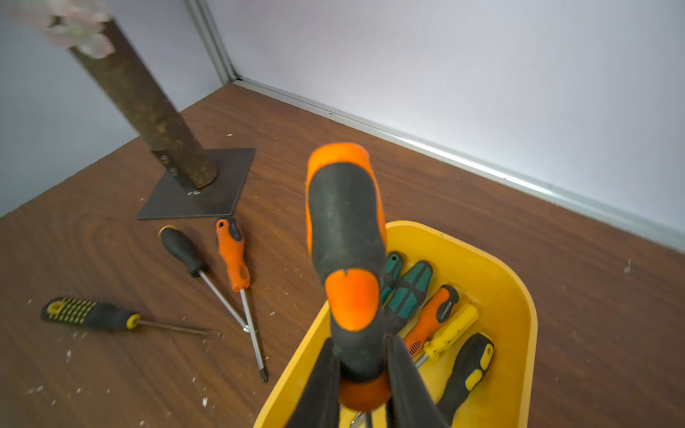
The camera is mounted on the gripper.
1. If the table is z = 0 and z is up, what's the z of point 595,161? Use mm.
61mm
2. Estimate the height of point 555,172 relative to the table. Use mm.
30mm
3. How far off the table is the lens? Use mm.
286mm
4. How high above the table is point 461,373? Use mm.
27mm
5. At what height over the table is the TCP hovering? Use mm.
180mm
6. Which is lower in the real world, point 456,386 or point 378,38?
Point 456,386
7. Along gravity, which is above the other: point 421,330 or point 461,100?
Point 461,100
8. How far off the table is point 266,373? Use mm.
0mm
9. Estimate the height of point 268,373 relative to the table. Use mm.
0mm
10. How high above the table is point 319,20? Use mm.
160mm
